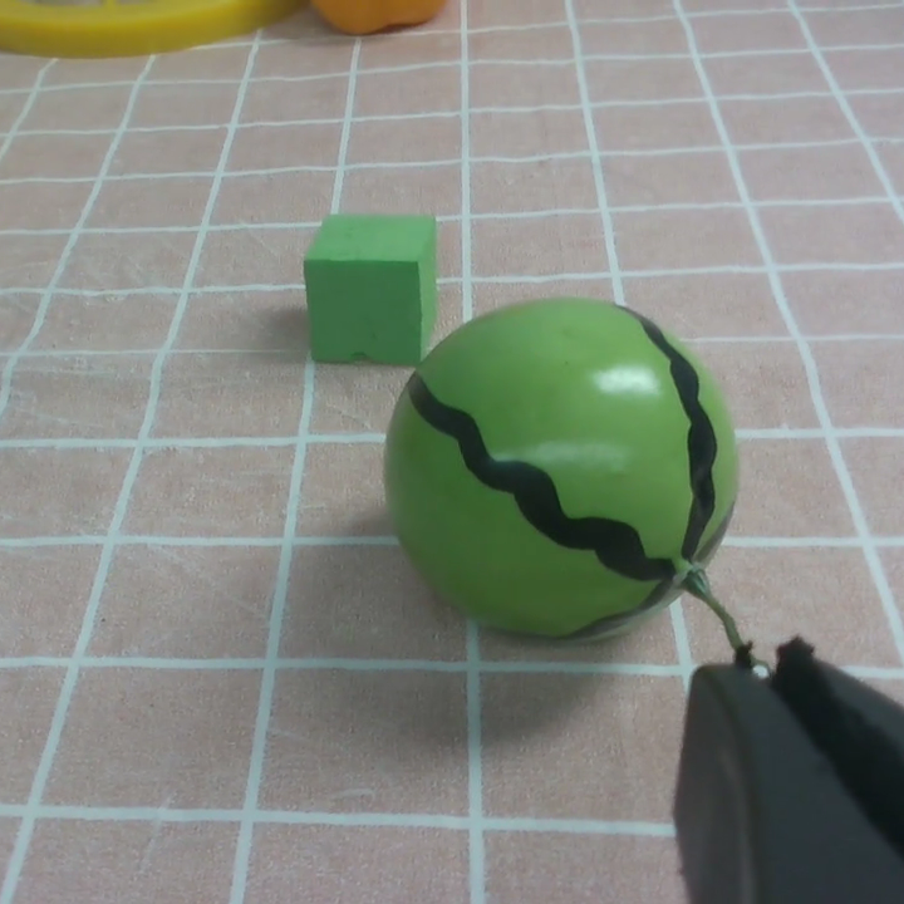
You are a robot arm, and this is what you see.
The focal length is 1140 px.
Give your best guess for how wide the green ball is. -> 7.5 cm.
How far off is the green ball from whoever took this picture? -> 22.7 cm.
